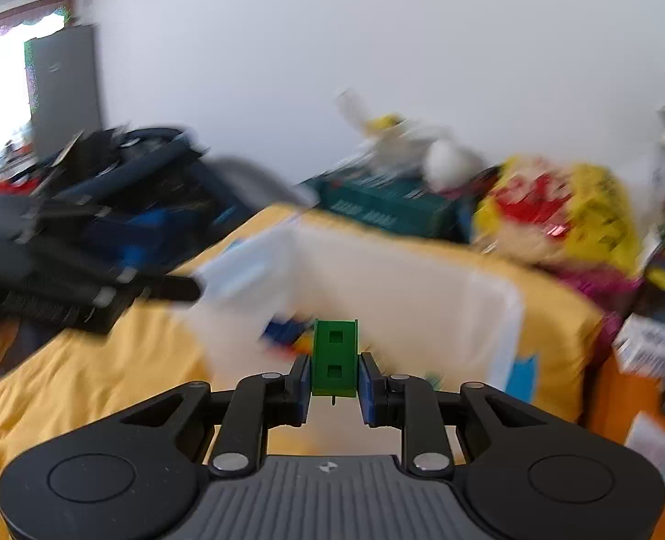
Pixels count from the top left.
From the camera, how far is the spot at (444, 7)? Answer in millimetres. 490 millimetres
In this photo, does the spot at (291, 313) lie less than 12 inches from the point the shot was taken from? no
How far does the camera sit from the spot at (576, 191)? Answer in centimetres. 36.2 centimetres
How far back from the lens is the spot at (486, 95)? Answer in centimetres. 53.7 centimetres
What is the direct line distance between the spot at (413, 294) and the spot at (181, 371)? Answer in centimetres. 26.5 centimetres
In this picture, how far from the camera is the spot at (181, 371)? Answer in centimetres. 34.7 centimetres
